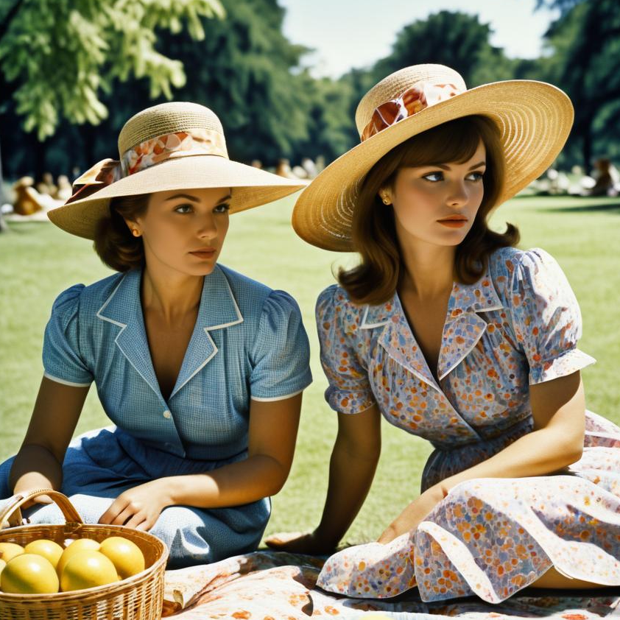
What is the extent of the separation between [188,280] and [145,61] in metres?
13.7

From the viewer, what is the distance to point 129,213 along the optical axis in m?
3.13

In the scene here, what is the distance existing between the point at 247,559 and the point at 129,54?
1423 cm

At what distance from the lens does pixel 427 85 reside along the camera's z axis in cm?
292

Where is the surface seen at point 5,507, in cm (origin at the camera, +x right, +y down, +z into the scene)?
(-85, 55, 235)

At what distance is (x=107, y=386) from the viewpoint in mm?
3249

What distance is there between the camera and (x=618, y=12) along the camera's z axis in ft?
116

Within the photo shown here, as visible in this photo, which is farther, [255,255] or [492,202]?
[255,255]

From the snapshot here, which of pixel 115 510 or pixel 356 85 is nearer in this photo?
pixel 115 510

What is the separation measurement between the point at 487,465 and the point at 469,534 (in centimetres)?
29

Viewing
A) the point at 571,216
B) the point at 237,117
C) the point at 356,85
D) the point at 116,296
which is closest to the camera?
the point at 116,296

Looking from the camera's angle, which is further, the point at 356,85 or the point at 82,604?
the point at 356,85

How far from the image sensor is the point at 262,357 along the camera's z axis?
10.1ft

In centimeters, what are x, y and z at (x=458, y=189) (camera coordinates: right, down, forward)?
(51, -42, 288)

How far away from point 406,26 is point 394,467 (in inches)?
2527

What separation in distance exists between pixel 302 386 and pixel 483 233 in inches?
35.1

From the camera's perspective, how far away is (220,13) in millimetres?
14865

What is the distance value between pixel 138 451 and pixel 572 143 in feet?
172

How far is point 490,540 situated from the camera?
2508mm

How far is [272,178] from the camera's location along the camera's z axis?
10.3 ft

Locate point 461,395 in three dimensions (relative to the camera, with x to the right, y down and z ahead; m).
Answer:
(0.55, 0.31, 3.02)

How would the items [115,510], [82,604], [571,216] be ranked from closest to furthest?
[82,604] < [115,510] < [571,216]

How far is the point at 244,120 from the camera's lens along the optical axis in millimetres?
41354
